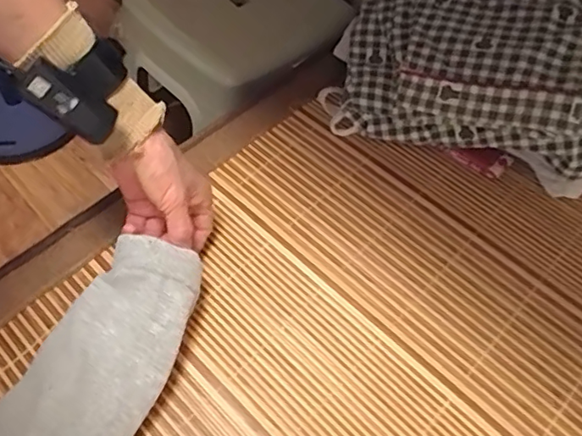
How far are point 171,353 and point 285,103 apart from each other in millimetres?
337

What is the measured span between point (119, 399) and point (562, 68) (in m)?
0.495

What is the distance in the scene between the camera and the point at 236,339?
19.62 inches

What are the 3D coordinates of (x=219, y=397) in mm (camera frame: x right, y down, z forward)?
(-61, 151, 469)

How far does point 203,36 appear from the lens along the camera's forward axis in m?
0.773

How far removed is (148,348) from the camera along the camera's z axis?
447 millimetres

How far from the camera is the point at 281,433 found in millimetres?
460

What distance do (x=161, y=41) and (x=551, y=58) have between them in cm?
50.6

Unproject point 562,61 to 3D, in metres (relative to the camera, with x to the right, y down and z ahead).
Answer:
(0.258, -0.150, 0.541)

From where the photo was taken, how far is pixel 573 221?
2.003 feet

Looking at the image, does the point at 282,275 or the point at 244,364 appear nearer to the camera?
the point at 244,364

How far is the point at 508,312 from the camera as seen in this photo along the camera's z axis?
1.792 feet

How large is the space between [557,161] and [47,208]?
91.0cm

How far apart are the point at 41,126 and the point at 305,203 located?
766 mm

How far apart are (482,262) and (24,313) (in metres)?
0.443

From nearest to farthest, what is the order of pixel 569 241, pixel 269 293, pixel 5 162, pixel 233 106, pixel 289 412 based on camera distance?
pixel 289 412, pixel 269 293, pixel 569 241, pixel 233 106, pixel 5 162

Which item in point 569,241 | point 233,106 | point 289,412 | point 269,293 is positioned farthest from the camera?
point 233,106

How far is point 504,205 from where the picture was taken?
614 mm

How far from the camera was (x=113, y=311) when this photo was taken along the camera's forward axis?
462 millimetres

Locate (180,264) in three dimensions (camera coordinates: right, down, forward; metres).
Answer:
(-0.095, 0.040, 0.467)

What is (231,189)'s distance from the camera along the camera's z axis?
1.915 ft

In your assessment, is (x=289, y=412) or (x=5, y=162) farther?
(x=5, y=162)

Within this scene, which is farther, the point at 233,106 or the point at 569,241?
the point at 233,106
